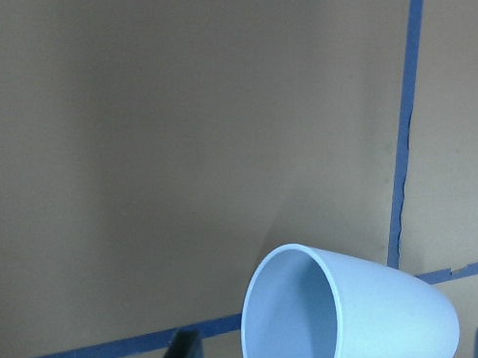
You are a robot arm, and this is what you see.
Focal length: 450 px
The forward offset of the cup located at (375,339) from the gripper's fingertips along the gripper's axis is 0.02m.
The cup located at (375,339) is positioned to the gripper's right.
